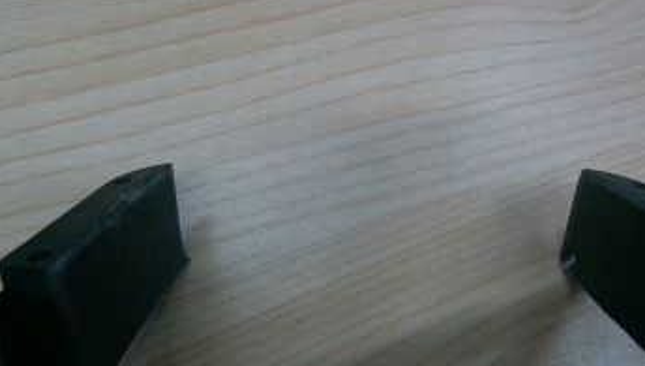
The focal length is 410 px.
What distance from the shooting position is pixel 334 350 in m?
0.089

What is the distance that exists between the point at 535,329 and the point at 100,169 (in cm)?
11.3

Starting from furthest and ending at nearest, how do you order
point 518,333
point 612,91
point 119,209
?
1. point 612,91
2. point 518,333
3. point 119,209

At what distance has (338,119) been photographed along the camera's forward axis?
11.2 cm

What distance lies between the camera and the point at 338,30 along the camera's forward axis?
4.92 inches

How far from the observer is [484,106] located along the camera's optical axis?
113mm

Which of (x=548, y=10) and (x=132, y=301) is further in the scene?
(x=548, y=10)

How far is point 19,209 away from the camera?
4.07 inches

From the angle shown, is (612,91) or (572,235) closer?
(572,235)

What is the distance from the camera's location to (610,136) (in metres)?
0.109

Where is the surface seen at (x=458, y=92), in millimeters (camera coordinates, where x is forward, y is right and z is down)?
(115, 39, -26)

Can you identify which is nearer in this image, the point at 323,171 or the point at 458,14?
the point at 323,171

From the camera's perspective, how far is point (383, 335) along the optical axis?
90 millimetres

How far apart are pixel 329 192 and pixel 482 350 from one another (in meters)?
0.050

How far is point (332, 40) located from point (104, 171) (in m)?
0.074

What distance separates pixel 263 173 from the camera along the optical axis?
10.6 cm

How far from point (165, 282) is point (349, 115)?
0.205 ft

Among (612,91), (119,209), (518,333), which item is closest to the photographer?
(119,209)

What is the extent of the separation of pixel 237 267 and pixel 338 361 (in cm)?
3.1

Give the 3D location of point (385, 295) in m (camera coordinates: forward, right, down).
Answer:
(0.094, 0.015, 0.026)

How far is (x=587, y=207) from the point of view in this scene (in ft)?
0.259

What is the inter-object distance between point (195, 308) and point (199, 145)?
1.65 inches

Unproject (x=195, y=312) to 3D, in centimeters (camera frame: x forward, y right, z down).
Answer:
(9.3, -2.8, 2.9)
